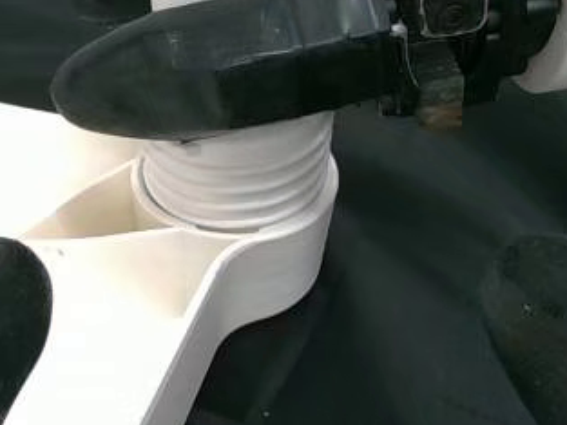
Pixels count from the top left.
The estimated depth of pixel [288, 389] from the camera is 165 mm.
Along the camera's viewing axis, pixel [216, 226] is 156 mm out.
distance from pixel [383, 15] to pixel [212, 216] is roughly 55 mm
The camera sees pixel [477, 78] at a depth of 133 mm.
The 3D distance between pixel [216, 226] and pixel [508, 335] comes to 78 mm.
